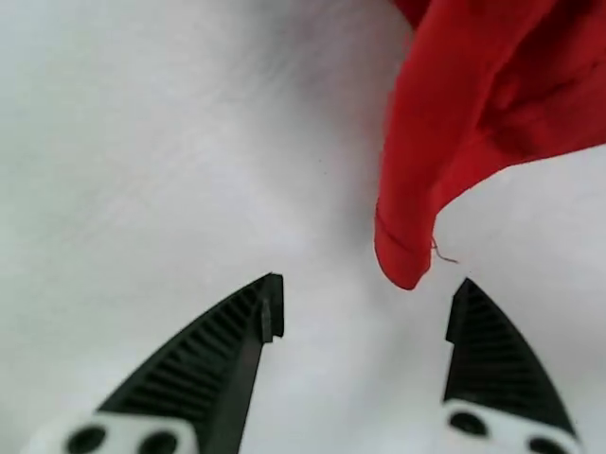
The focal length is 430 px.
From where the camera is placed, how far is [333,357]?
0.178 m

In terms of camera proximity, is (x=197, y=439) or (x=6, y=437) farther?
(x=6, y=437)

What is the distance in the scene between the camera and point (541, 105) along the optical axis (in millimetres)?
137

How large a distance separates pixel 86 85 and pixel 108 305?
87mm

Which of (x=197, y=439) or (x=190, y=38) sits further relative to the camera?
(x=190, y=38)

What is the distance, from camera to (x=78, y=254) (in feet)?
0.567

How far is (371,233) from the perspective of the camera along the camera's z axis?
0.537 feet

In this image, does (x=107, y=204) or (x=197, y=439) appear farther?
(x=107, y=204)

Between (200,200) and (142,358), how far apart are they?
0.246ft

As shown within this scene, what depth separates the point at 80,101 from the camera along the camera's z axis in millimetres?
157

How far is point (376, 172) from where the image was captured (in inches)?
6.19

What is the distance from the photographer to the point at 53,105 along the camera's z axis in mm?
158

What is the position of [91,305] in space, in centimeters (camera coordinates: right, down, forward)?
(-8.8, 3.3, 17.8)

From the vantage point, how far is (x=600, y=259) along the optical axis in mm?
161

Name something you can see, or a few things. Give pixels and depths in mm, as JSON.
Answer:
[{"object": "red shirt", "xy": [407, 255], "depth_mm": 131}]

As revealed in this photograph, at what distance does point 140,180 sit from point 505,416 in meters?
0.141

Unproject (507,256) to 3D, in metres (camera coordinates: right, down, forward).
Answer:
(0.077, 0.011, 0.163)

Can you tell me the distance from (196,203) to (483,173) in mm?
106
